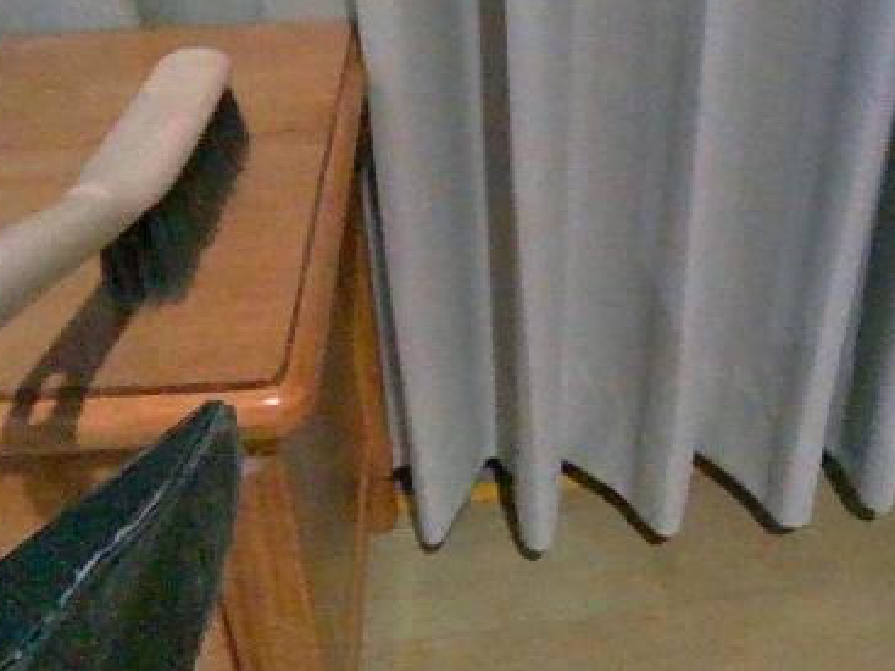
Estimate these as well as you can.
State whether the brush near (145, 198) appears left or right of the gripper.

Left

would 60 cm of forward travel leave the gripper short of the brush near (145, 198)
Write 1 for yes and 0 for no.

0

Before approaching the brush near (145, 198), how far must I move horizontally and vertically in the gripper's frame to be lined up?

17.7 cm left, 12.5 cm down

